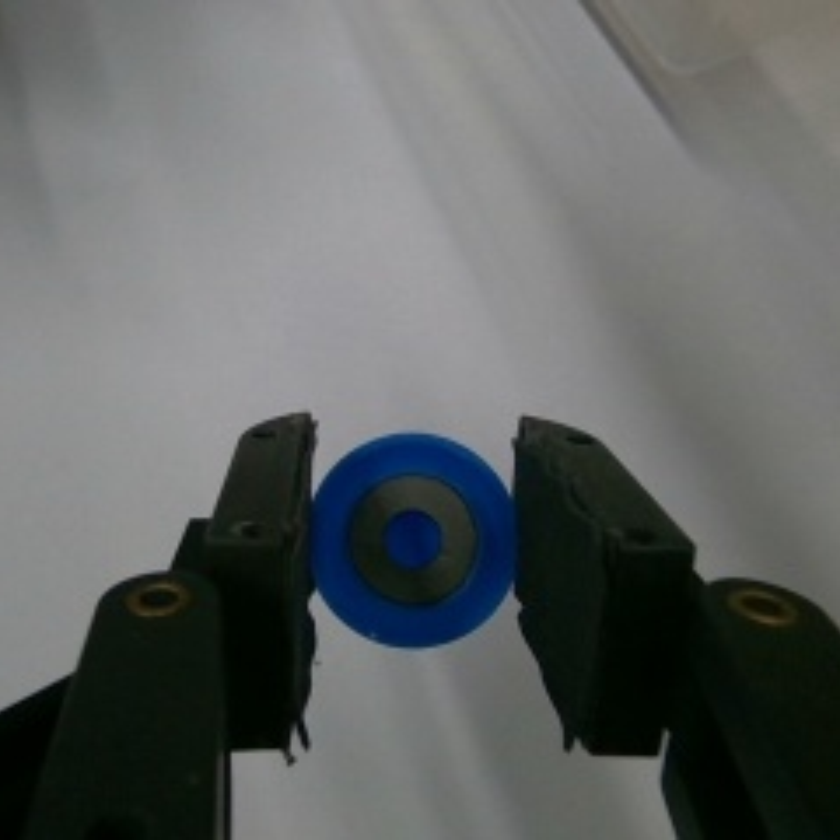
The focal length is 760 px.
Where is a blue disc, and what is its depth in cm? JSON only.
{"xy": [414, 512], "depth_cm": 8.6}
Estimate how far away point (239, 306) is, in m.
0.190
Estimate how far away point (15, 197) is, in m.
0.209
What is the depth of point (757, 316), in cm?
17.7
